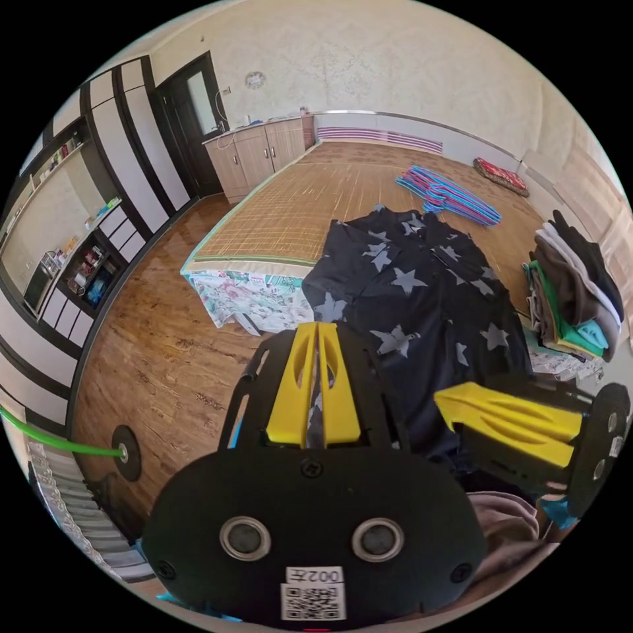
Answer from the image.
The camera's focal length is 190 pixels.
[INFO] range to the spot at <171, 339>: 114.7 centimetres.
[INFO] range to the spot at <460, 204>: 55.9 centimetres.
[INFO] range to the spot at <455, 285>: 40.5 centimetres.
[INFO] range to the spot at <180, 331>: 118.2 centimetres.
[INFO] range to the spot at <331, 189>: 75.9 centimetres.
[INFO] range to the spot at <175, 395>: 93.6 centimetres.
